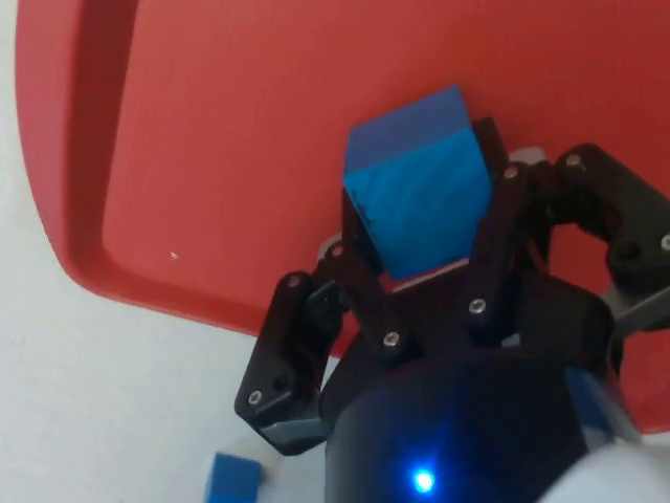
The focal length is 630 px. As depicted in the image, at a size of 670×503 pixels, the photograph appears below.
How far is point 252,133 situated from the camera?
27.7cm

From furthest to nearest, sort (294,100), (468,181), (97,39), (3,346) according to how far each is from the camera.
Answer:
1. (3,346)
2. (294,100)
3. (97,39)
4. (468,181)

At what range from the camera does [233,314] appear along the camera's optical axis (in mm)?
329

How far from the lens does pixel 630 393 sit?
349 mm

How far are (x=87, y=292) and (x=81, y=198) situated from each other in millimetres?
74

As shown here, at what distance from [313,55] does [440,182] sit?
0.092 meters

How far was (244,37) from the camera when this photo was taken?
0.254 m

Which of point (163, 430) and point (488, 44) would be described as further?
point (163, 430)

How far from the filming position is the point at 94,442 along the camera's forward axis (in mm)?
396

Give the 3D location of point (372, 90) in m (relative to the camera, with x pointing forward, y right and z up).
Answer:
(0.263, 0.014, 0.071)

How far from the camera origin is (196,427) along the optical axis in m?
0.387

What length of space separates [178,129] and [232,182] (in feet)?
0.108

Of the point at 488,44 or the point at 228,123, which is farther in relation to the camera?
the point at 228,123

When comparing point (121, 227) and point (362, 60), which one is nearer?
point (362, 60)

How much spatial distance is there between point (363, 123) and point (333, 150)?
31mm

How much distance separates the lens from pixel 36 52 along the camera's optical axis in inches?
9.37

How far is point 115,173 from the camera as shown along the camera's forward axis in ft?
0.947

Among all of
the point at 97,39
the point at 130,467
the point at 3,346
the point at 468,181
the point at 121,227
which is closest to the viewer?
the point at 468,181

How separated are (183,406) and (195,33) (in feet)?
0.714

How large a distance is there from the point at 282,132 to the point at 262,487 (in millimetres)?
245

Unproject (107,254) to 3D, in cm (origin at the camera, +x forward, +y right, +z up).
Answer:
(31.3, -11.2, 0.4)

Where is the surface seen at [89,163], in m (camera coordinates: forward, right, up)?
(0.275, -0.106, 0.042)

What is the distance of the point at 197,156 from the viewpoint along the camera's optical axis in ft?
0.933
